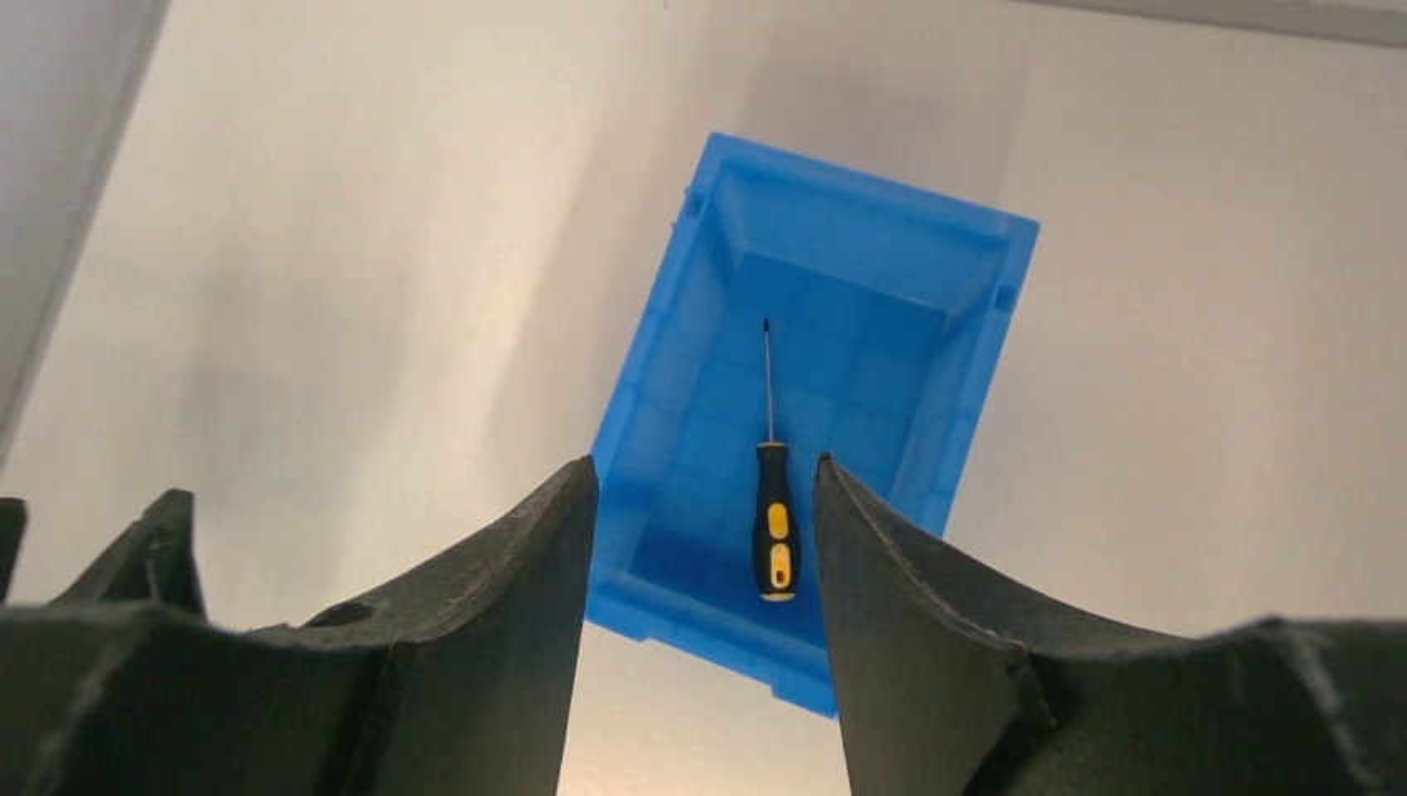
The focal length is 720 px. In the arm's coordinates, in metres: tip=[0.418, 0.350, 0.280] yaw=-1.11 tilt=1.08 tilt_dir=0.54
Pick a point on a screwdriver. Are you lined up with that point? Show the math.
Screwdriver: pixel (774, 526)
Spot straight below the gripper: (769, 512)
Gap right in the picture ≈ 0.003 m
Gap up in the picture ≈ -0.007 m
Picture right, in the arm's axes = (cos(yaw), sin(yaw)) = (cos(-1.11), sin(-1.11)) = (0.445, -0.896)
Picture up, in the arm's axes = (-sin(yaw), cos(yaw)) = (0.896, 0.445)
Move = gap right × picture right + gap up × picture up = 0.003 × (0.445, -0.896) + (-0.007) × (0.896, 0.445) = (-0.005, -0.006) m
Target = tip + move = (0.418, 0.350) + (-0.005, -0.006) = (0.413, 0.344) m
Length of the move = √((-0.005)² + (-0.006)²) = 0.008 m
Lined up (within 0.02 m)? 0.008 < 0.02, so yes
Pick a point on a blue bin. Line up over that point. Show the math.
Blue bin: pixel (876, 266)
Spot straight below the gripper: (769, 512)
Gap right in the picture ≈ 0.061 m
Gap up in the picture ≈ 0.129 m
Picture right, in the arm's axes = (cos(yaw), sin(yaw)) = (cos(-1.11), sin(-1.11)) = (0.445, -0.896)
Picture up, in the arm's axes = (-sin(yaw), cos(yaw)) = (0.896, 0.445)
Move = gap right × picture right + gap up × picture up = 0.061 × (0.445, -0.896) + 0.129 × (0.896, 0.445) = (0.143, 0.003) m
Target = tip + move = (0.418, 0.350) + (0.143, 0.003) = (0.561, 0.353) m
Length of the move = √(0.143² + 0.003²) = 0.143 m
Lined up before the move (within 0.02 m)? 0.143 ≥ 0.02, so no
